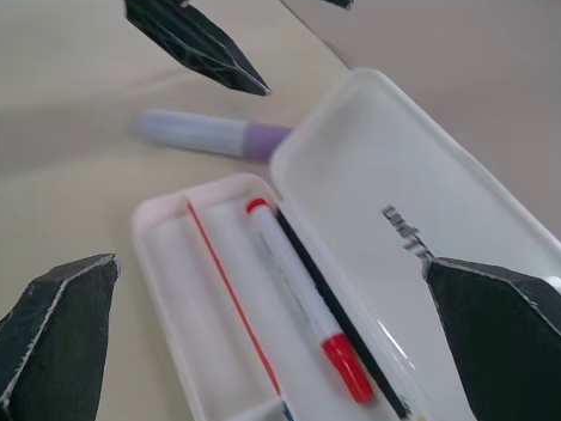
Give the depth of the tray at column 174, row 245 relative to the camera. Report lengths in inches. Tell me briefly.
=> Approximately 10.7 in.
The red marker at column 303, row 304 — depth, in inches? Tell me briefly.
=> That's 9.8 in.
Which sits in front relative to the camera, the thin red pen at column 241, row 312 or the point at column 261, row 117? Tell me briefly.
=> Looks like the thin red pen at column 241, row 312.
